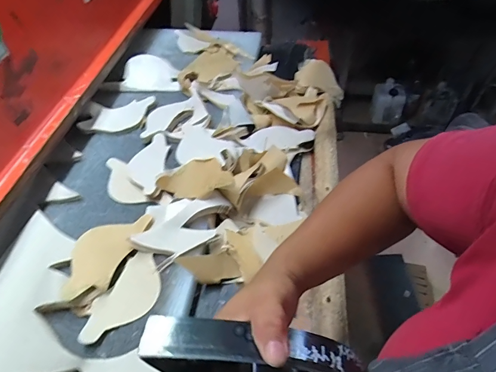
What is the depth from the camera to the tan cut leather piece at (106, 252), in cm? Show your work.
Edge pixels: (61, 299), (151, 217)
True span parallel to the image plane: about 18.4 cm
Apparent span = sqrt((151 - 61)^2 + (299 - 217)^2) = 122 px
Focal length: about 360 px
Depth = focal length * true span / apparent span = 360 * 18.4 / 122 = 54.3 cm
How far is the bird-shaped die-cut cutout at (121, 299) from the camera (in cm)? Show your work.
Edge pixels: (153, 255), (80, 343)
True span parallel to the image plane: about 16.1 cm
Apparent span = sqrt((153 - 80)^2 + (343 - 255)^2) = 114 px
Depth = focal length * true span / apparent span = 360 * 16.1 / 114 = 50.8 cm
